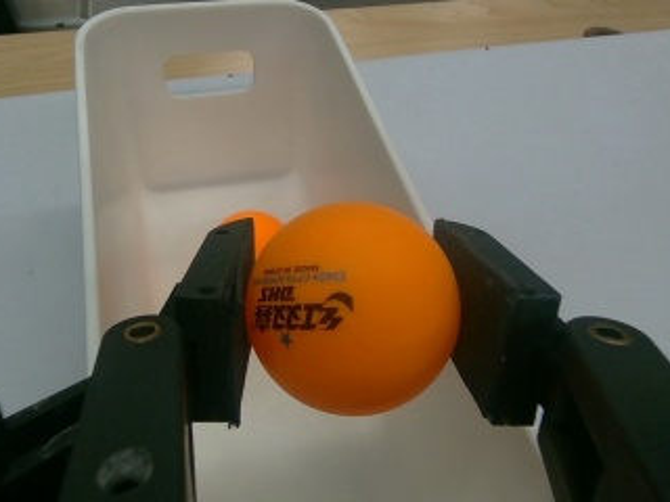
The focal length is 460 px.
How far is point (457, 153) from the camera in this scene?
0.297 metres

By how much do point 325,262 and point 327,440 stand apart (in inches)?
5.19

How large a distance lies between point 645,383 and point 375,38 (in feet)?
1.268

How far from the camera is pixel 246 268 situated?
0.093m

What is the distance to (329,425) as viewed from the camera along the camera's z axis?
0.633ft

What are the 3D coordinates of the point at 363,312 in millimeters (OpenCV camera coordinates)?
(5, 11, 80)

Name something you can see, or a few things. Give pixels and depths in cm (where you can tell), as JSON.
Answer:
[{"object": "orange ping-pong ball", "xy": [352, 306], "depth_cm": 8.0}, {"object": "white bin", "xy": [116, 157]}]

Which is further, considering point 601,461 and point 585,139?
point 585,139

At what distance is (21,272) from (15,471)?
0.629 ft

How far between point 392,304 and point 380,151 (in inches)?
3.37

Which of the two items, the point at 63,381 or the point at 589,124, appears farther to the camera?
the point at 589,124

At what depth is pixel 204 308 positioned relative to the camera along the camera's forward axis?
7.4cm

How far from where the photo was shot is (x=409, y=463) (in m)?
0.177

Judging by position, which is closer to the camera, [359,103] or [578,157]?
[359,103]

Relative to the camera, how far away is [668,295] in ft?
0.846

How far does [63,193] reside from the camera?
239 millimetres

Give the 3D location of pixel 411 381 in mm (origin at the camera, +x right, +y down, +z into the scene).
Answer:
(14, 24, 83)

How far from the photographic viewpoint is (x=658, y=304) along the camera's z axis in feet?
0.833
